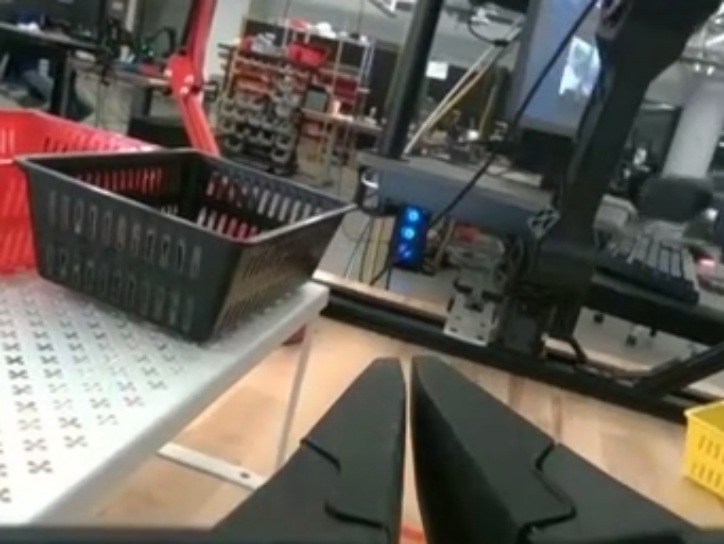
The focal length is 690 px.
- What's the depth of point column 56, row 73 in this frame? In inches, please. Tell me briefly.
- From where the picture was taken, point column 56, row 73 is about 136.9 in away.
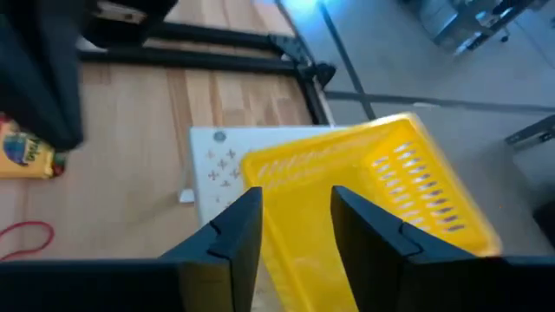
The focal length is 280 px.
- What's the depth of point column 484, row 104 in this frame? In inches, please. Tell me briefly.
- From where the picture was taken, point column 484, row 104 is about 97.7 in away.
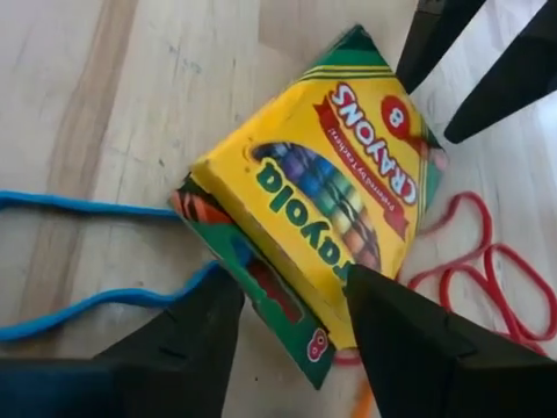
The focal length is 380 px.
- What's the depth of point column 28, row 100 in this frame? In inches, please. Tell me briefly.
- From where the picture was taken, point column 28, row 100 is about 3.4 in away.
